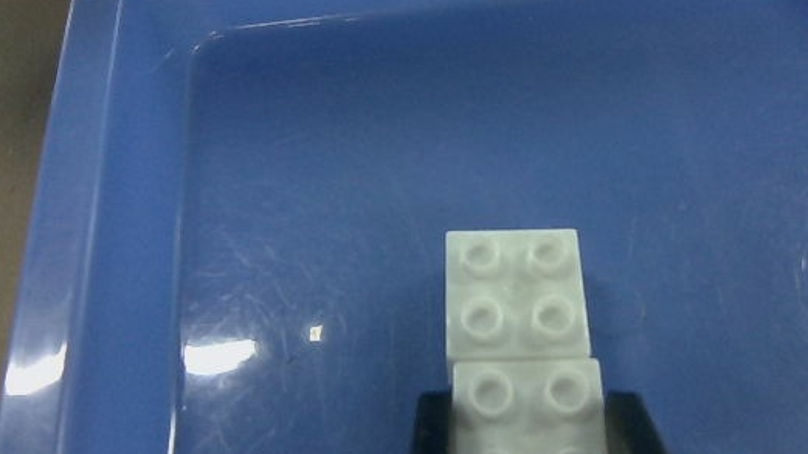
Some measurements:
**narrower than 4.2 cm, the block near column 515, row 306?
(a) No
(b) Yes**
b

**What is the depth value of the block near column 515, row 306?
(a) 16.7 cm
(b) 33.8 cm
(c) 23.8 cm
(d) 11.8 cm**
a

